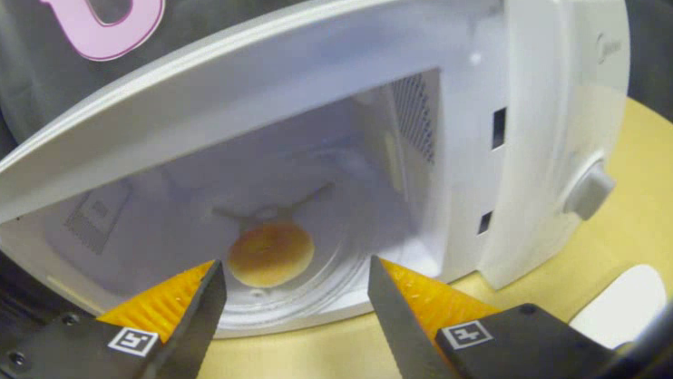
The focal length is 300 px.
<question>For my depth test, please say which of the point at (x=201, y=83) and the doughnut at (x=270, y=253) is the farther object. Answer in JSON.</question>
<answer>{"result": "doughnut at (x=270, y=253)"}</answer>
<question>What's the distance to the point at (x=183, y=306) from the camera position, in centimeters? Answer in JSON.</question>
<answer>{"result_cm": 9.7}</answer>
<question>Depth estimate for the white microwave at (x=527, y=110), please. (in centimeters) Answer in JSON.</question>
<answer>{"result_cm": 10.8}</answer>
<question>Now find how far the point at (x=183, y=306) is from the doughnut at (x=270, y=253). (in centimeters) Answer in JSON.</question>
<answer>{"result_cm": 15.5}</answer>
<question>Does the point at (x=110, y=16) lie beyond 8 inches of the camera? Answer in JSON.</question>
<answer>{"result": true}</answer>
